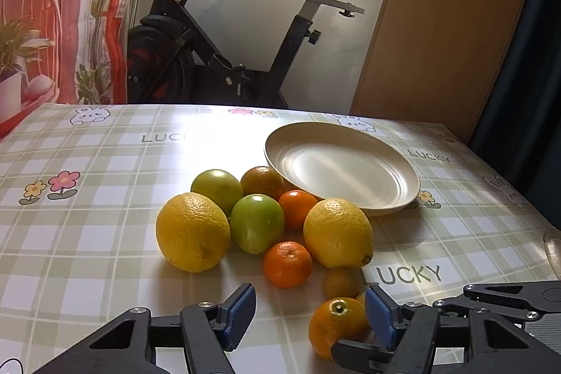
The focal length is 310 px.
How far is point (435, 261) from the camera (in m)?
0.292
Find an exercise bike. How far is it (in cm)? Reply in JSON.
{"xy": [162, 45], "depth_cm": 94.0}
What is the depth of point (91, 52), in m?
0.658
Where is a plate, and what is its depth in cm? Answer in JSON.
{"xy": [325, 159], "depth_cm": 38.9}
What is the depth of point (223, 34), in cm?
117.4
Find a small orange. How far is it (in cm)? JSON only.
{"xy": [286, 263], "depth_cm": 21.8}
